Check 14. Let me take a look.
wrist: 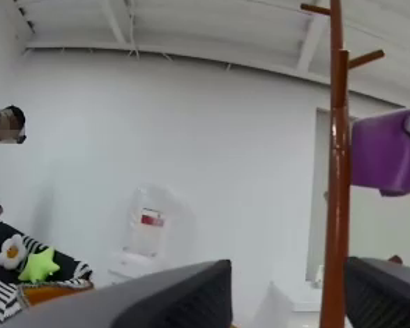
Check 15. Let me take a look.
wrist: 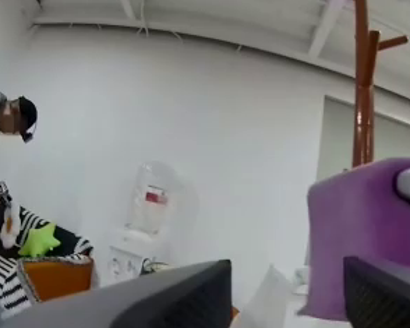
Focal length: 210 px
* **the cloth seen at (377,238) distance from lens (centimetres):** 11
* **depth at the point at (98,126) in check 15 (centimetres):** 195
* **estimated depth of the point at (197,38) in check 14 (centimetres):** 207
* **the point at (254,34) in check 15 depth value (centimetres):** 183
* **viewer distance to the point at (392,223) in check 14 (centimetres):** 138
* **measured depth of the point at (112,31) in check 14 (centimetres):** 224
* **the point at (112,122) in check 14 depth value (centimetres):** 204
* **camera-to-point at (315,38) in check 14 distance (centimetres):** 141
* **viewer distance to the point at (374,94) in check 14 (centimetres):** 160
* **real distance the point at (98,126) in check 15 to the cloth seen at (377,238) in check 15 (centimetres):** 216
